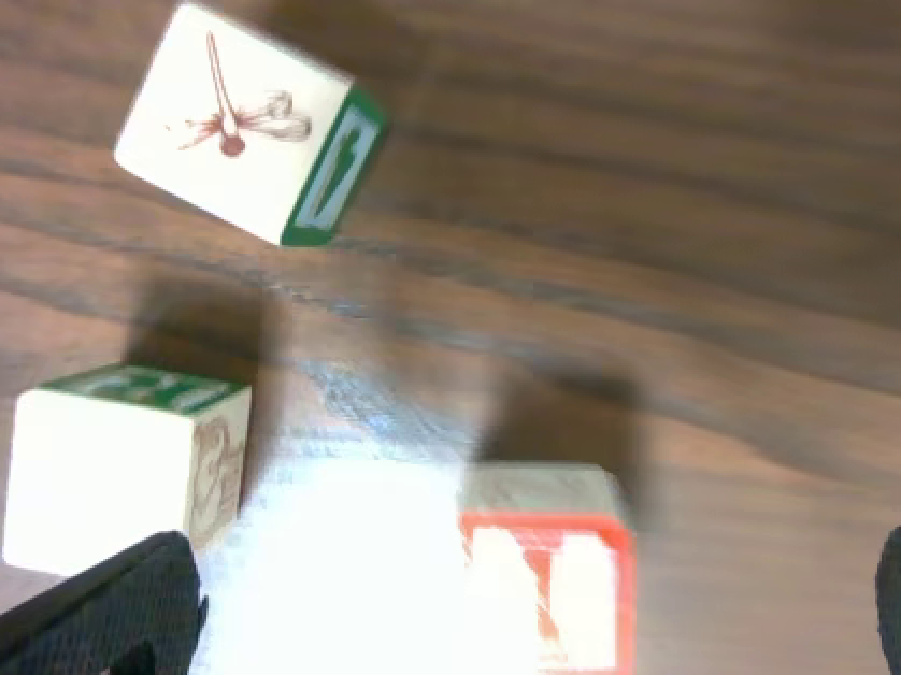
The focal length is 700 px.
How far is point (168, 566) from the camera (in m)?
0.089
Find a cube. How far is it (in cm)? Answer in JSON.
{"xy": [545, 516], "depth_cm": 12.1}
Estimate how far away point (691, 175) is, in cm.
14.5
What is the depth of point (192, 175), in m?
0.116
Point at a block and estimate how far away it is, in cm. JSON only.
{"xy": [254, 130], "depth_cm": 11.4}
